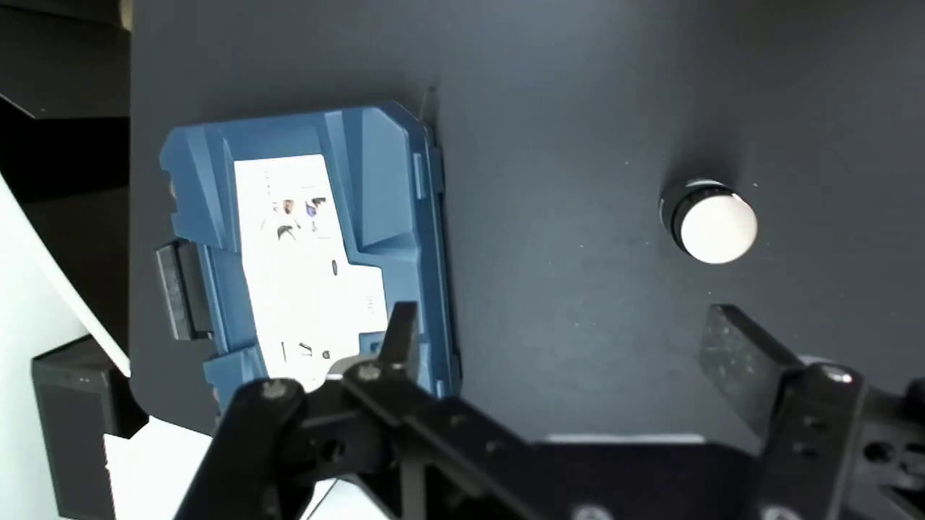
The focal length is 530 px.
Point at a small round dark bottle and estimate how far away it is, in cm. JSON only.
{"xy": [710, 222], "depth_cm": 41.3}
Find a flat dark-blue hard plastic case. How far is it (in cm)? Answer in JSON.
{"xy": [371, 216], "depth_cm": 50.4}
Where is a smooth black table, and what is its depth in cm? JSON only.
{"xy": [548, 180], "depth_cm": 55.0}
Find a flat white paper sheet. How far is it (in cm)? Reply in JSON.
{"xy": [303, 267], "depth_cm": 53.8}
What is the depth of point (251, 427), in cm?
9.6
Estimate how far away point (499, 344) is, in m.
0.610
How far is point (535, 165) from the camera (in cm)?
54.9
